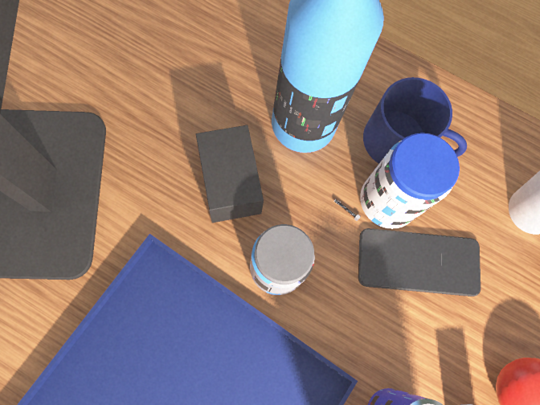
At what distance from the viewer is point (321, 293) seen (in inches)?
24.85

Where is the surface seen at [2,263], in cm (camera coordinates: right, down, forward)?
(-32.1, 7.4, 60.7)

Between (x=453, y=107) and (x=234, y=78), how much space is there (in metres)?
0.305

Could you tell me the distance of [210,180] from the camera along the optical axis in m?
0.595

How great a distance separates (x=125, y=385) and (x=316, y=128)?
1.219 ft

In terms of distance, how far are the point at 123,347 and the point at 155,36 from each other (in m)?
0.420

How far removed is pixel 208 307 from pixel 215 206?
12.5 cm

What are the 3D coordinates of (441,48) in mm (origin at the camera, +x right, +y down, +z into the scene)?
(500, -449, 1505)

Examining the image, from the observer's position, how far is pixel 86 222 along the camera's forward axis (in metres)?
0.627

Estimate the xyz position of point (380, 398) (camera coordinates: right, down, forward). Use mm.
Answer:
(121, 215, 564)

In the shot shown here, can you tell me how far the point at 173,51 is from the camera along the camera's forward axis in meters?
0.710

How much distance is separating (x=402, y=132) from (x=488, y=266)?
0.671 feet

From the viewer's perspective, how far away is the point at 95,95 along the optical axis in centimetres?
68.5

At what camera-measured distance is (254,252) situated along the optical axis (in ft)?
1.812

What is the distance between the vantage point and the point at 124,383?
1.922ft

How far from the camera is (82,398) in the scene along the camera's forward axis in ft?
1.898

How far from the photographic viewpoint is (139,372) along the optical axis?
0.590m

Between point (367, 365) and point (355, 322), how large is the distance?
51 millimetres
